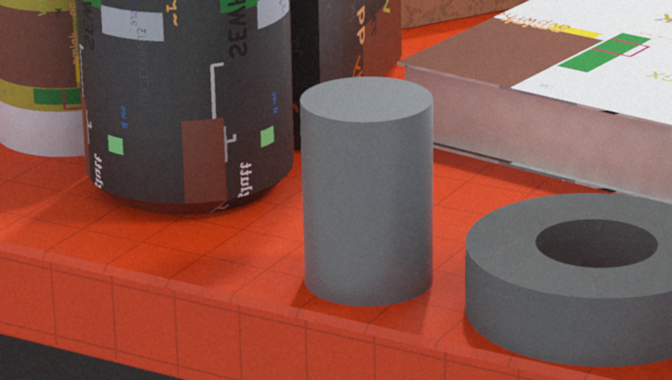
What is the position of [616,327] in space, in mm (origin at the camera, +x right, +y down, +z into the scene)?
(70, 34, 571)

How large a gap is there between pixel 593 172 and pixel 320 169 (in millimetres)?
117

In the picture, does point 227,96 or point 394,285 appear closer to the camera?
point 394,285

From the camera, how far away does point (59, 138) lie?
2.342 ft

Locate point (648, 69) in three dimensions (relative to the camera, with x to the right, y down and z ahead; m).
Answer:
(0.096, -0.037, 0.706)

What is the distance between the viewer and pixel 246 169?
2.185 feet

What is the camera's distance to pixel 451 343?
1.936ft

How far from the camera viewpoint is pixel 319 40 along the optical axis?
2.303 ft

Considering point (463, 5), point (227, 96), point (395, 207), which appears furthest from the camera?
point (463, 5)

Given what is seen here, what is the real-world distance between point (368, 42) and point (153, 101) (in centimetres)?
12.2

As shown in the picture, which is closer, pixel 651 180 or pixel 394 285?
pixel 394 285

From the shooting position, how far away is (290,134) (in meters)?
0.682

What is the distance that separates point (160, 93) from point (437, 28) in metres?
0.199

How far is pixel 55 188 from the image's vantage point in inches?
27.26

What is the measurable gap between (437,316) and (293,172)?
111 mm

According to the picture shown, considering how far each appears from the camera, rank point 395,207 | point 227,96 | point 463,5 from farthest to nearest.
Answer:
point 463,5 → point 227,96 → point 395,207

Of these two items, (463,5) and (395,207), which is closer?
(395,207)

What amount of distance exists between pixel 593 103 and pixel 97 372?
96.3 cm

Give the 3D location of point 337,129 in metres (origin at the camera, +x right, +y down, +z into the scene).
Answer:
(0.001, -0.016, 0.594)

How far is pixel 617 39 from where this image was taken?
2.402 feet

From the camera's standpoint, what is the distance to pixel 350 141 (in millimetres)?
594

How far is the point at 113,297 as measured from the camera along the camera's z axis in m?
0.639

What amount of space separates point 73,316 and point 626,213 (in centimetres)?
15.8
